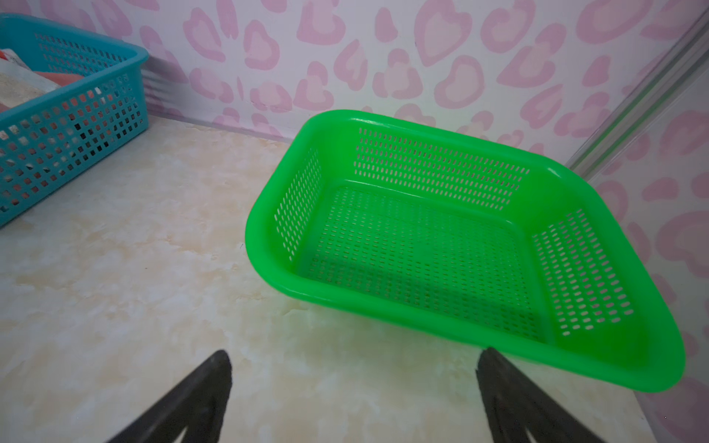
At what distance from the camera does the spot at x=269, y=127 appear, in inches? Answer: Maybe 18.7 inches.
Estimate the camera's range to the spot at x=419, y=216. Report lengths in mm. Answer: The camera is 371 millimeters from the spot at x=419, y=216.
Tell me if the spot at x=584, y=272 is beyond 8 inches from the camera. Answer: Yes
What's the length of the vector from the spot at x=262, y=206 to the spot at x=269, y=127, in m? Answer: Looks like 0.303 meters.
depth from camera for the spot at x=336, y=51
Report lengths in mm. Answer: Looks like 372 millimeters.
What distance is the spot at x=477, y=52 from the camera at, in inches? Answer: 13.7 inches, roughly.
